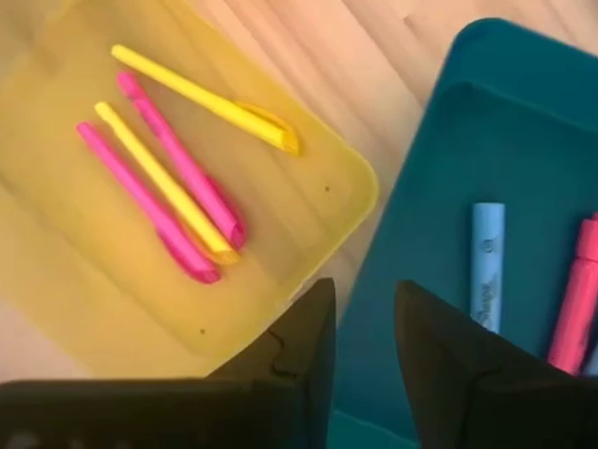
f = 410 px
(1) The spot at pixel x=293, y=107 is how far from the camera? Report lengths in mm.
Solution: 262 millimetres
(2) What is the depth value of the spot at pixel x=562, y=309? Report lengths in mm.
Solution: 240 millimetres
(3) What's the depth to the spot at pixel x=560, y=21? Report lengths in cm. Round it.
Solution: 24 centimetres
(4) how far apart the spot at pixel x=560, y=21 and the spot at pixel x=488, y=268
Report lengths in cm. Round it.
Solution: 16 centimetres
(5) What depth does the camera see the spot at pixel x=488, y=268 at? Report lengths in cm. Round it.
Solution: 24 centimetres
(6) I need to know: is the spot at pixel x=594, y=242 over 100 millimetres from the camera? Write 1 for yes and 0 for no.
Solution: 1
